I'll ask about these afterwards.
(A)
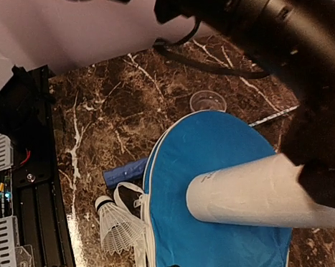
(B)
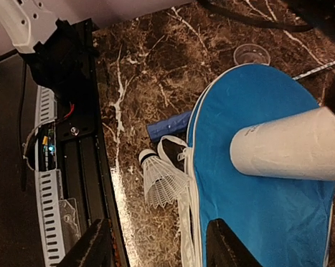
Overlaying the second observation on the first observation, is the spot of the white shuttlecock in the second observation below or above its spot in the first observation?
above
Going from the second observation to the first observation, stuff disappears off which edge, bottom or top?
bottom
